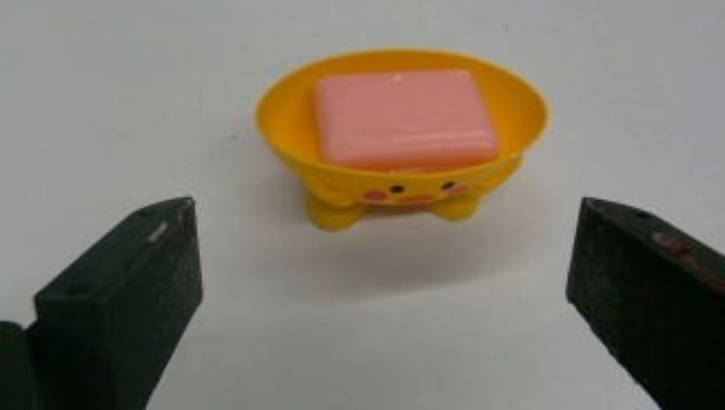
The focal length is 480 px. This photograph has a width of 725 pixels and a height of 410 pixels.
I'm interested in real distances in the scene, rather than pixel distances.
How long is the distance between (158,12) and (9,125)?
0.12 metres

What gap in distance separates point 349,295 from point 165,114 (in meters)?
0.15

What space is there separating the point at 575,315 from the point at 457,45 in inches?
7.52

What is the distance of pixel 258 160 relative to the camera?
254mm

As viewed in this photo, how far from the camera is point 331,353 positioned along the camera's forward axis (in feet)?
0.67

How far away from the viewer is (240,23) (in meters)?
0.32

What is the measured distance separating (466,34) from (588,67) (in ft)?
0.27

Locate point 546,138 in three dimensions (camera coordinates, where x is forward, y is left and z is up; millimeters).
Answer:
(285, -107, 39)

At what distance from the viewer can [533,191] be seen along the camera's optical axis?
0.858ft

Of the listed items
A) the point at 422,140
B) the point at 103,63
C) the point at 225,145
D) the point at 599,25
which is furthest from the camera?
the point at 599,25

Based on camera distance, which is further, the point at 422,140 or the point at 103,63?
the point at 103,63

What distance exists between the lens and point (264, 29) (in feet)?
1.03

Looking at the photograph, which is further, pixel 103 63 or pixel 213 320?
pixel 103 63

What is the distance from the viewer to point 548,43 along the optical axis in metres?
0.34

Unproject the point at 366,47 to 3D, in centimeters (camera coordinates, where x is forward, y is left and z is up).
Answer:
(31.6, -0.2, 10.4)

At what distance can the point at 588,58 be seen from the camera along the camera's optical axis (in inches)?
13.02

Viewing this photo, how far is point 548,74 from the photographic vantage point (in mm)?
318

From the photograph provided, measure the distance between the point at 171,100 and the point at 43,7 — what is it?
5.12 inches

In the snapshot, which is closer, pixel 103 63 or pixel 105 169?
pixel 105 169

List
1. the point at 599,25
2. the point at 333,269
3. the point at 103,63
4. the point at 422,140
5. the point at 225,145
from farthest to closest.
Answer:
1. the point at 599,25
2. the point at 103,63
3. the point at 225,145
4. the point at 333,269
5. the point at 422,140

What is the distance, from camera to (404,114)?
0.682 feet

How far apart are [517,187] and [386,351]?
0.12 metres

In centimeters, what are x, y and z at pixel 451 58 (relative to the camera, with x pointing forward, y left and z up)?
(23.2, -4.2, 7.0)
